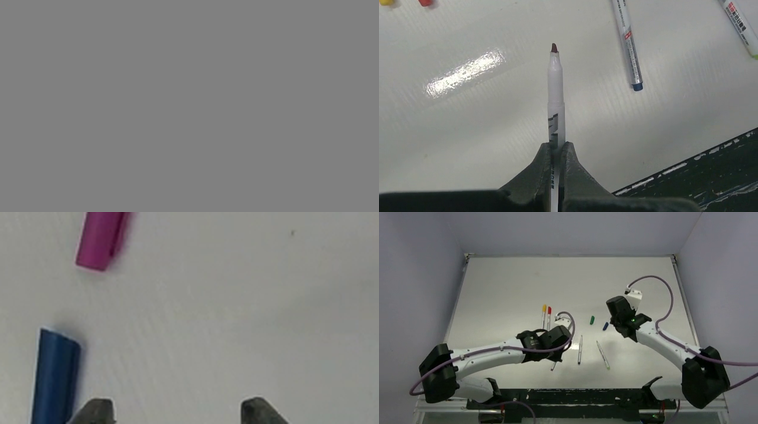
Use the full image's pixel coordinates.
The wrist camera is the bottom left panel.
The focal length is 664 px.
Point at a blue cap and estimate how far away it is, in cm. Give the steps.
Pixel: (53, 386)
Edge pixels: (33, 387), (75, 391)
Size in pixels = sqrt((75 - 33)^2 + (391 - 387)^2) = 42 px
True size ≈ 1.5 cm
Depth = focal length * true size / size in pixels = 664 * 1.5 / 42 = 23.7 cm
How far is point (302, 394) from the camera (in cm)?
23.5
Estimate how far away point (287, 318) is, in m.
0.234
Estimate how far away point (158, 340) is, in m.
0.237
